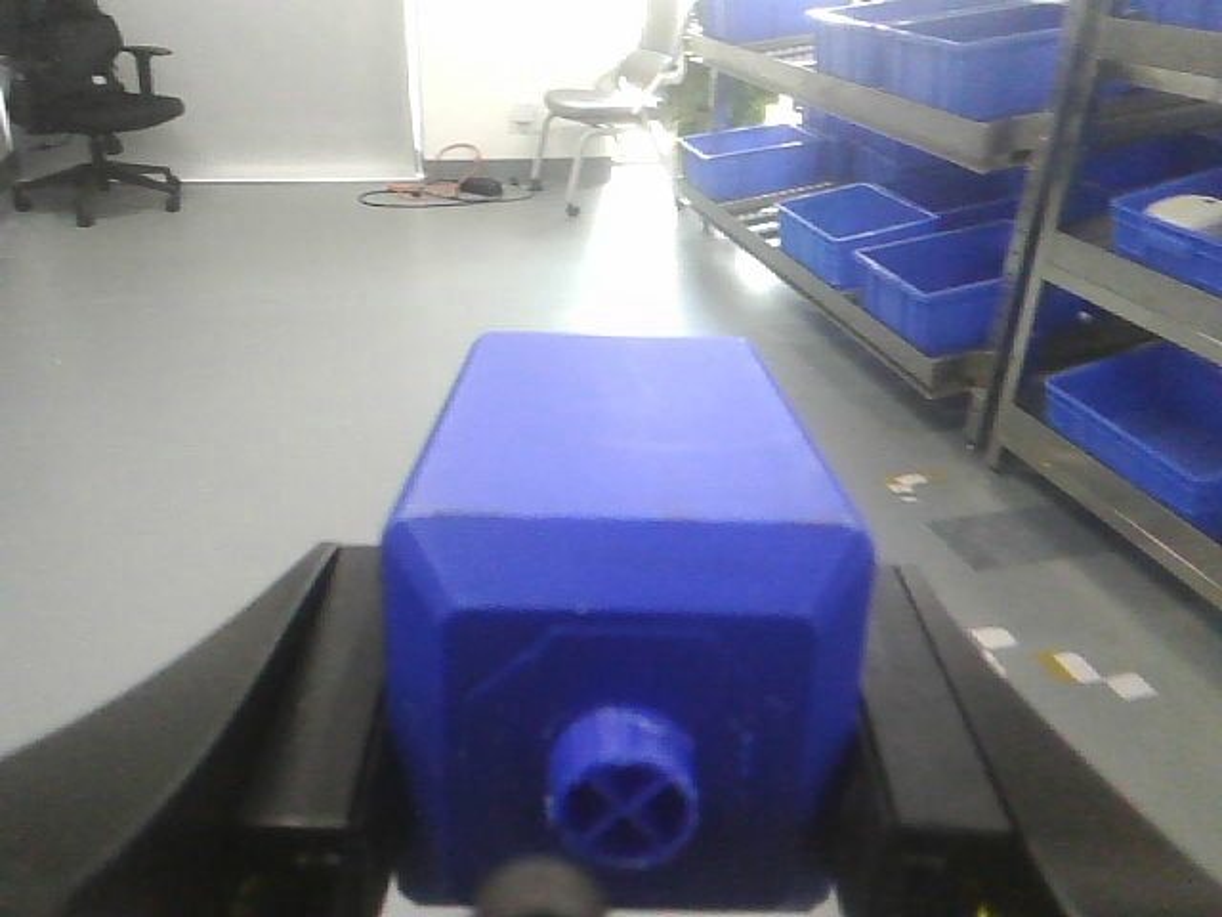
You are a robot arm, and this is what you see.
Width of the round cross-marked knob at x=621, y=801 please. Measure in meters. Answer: 0.012 m.
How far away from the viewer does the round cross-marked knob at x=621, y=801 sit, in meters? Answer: 0.080 m.
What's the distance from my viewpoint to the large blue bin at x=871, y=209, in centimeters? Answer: 271.2 cm.
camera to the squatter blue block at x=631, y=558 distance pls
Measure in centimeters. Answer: 8.1 cm.
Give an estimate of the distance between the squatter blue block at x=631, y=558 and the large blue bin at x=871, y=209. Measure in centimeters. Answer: 281.7 cm.
